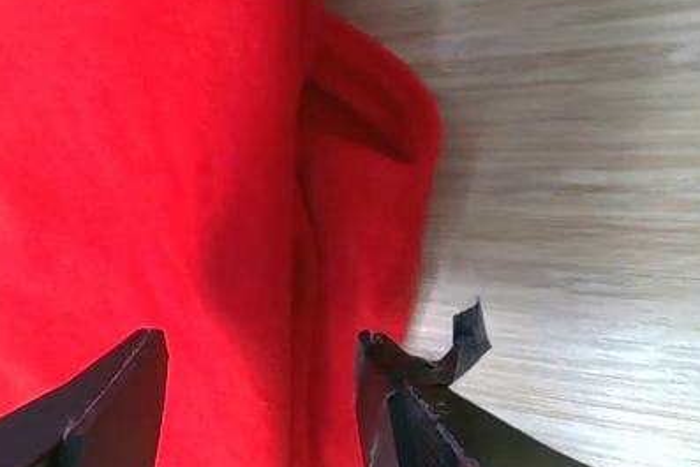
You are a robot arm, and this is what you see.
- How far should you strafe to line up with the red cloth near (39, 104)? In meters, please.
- Left 0.057 meters.
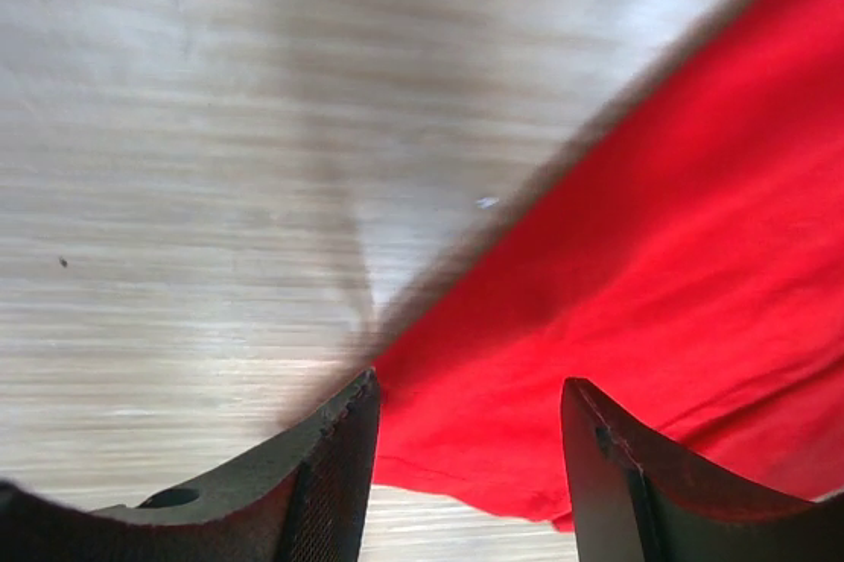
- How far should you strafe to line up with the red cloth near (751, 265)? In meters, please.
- Right 0.068 meters.
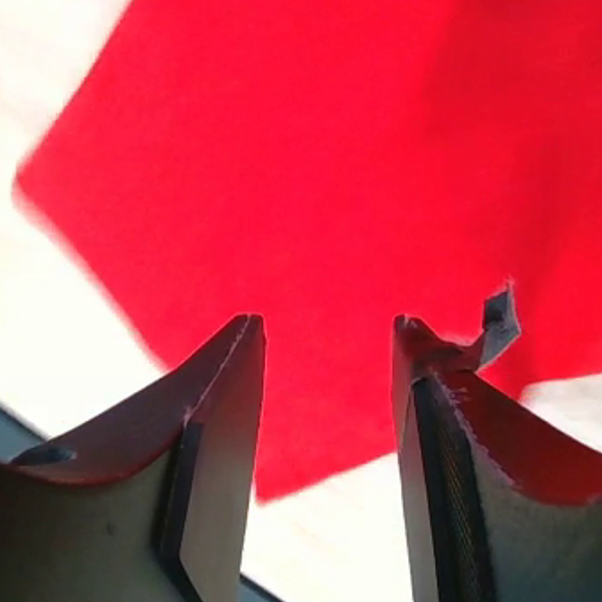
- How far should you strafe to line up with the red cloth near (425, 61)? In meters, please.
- Right 0.026 meters.
